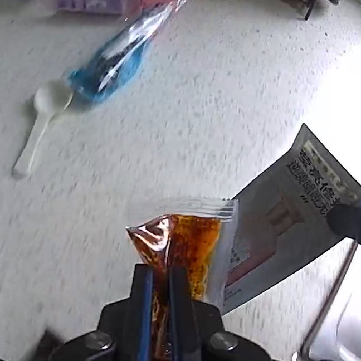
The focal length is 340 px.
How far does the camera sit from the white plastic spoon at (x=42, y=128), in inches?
9.6 inches

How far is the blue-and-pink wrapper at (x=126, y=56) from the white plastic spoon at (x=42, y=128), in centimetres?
9.1 centimetres

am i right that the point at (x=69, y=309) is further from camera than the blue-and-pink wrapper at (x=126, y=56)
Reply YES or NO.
NO

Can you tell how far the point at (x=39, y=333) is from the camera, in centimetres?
19.3 centimetres

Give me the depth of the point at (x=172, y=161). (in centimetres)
25.8 centimetres

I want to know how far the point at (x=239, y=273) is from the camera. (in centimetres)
20.7 centimetres

